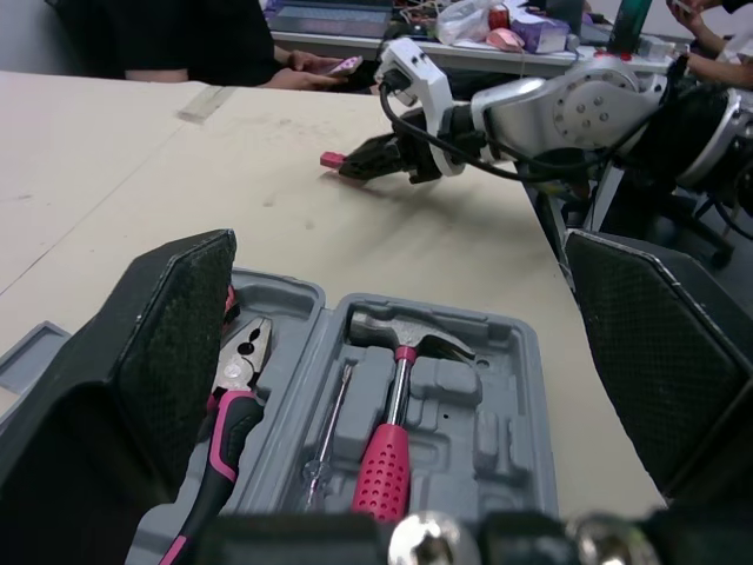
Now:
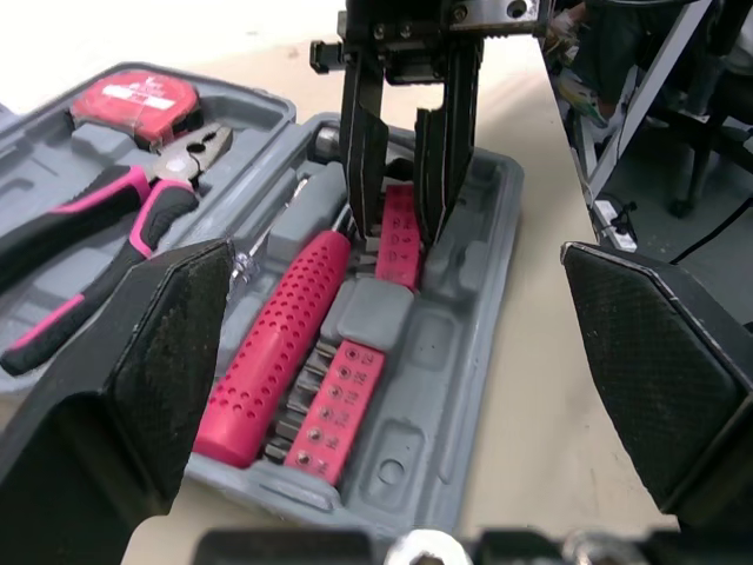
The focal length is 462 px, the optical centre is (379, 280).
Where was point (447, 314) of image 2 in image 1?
[506, 493]
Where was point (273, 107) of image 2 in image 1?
[303, 292]
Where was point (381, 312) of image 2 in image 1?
[459, 511]
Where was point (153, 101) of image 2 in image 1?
hidden
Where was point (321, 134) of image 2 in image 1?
[355, 318]
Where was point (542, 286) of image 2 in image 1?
[580, 449]
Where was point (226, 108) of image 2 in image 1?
[260, 297]
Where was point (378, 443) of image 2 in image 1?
out of view
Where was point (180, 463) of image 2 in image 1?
on the gripper
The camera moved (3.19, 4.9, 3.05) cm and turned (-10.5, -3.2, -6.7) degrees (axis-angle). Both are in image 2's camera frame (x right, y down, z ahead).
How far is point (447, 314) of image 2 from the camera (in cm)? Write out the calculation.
Match in image 1: (506, 493)
Lens distortion: small
Corrected for the turn = (506, 493) rotated by (10.5, 3.2, 6.7) degrees = (505, 414)
Shift in y = 414 - 314 = 100 px
Pixels from centre = 414 - 280 = 134 px
Depth = (focal length · move down - pixels from centre · move ahead) / shift = (462 · 4.9 - 134 · 3.05) / 100 = (2263.8 - 408.7) / 100 = 1855.1 / 100 = 18.6 cm
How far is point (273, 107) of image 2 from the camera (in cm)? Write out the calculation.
Match in image 1: (303, 292)
Lens distortion: small
Corrected for the turn = (303, 292) rotated by (10.5, 3.2, 6.7) degrees = (333, 200)
Shift in y = 200 - 107 = 93 px
Pixels from centre = 200 - 280 = -80 px
Depth = (focal length · move down - pixels from centre · move ahead) / shift = (462 · 4.9 - (-80) · 3.05) / 93 = (2263.8 - (-244)) / 93 = 2507.8 / 93 = 27.0 cm
